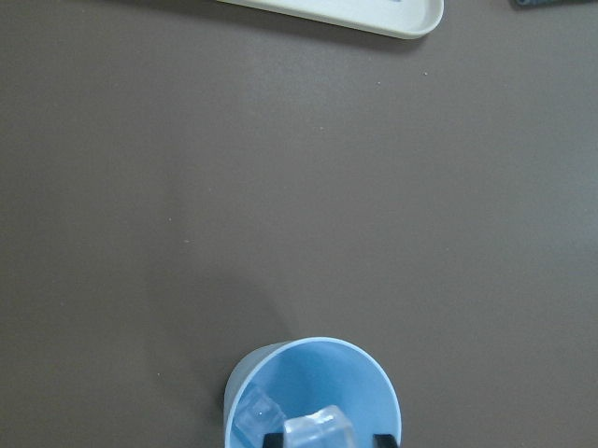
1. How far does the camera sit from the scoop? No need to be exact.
not in this picture
